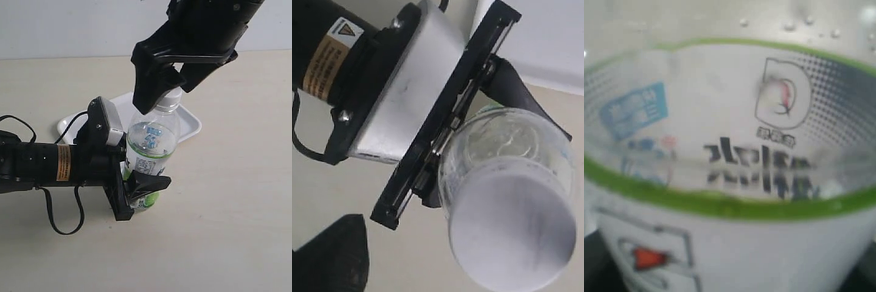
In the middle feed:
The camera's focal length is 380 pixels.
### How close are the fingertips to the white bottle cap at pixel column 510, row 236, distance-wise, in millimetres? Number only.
25

